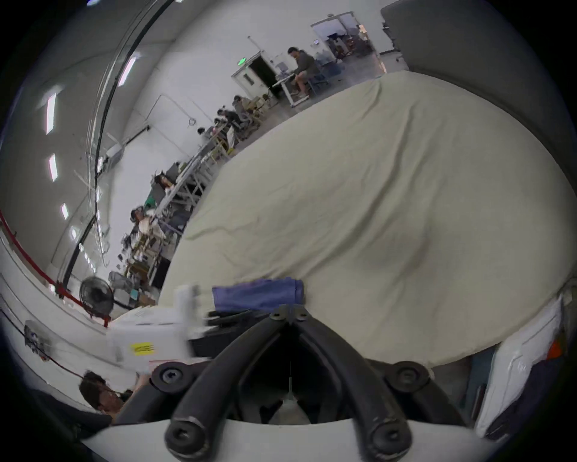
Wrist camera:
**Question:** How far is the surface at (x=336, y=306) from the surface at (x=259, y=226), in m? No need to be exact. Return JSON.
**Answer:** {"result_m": 0.37}

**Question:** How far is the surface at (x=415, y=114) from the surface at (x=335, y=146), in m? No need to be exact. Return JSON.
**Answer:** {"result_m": 0.34}

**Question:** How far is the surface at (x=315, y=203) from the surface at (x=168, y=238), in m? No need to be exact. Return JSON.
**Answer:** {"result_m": 2.79}

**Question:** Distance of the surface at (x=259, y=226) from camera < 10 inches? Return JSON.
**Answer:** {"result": false}

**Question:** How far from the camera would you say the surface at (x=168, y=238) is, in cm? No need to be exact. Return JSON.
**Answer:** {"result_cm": 235}

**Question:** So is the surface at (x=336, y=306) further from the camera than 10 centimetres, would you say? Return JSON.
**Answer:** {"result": true}

